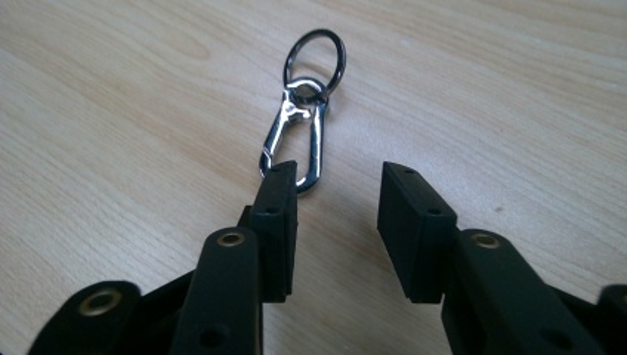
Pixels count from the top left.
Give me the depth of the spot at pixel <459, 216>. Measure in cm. 11.4 centimeters.
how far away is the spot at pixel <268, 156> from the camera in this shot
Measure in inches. 4.9 inches.
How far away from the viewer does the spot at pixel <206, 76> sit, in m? 0.140 meters.
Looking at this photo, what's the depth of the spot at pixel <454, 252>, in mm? 69 millimeters.
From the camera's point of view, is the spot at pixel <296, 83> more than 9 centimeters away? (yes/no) Yes.
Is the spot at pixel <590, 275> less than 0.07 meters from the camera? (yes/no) No.
